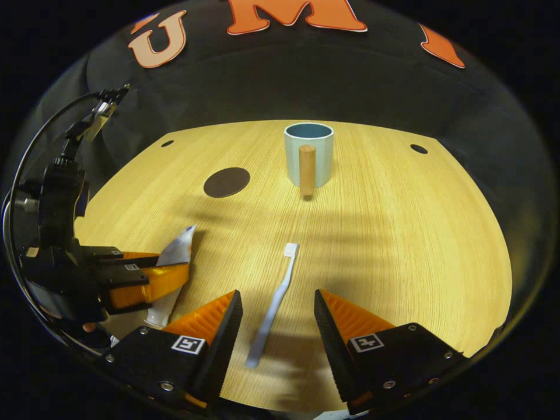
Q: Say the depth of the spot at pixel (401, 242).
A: 9.7 inches.
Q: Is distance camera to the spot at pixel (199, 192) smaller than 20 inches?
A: Yep.
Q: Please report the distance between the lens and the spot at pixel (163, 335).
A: 2.7 inches.
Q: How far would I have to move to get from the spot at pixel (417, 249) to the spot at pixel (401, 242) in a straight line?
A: 1.3 inches.
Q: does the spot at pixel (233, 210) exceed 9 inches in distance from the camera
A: Yep.
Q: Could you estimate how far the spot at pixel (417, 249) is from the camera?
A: 9.1 inches.
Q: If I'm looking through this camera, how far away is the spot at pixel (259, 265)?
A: 9.8 inches.
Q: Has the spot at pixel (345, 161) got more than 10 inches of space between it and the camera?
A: Yep.
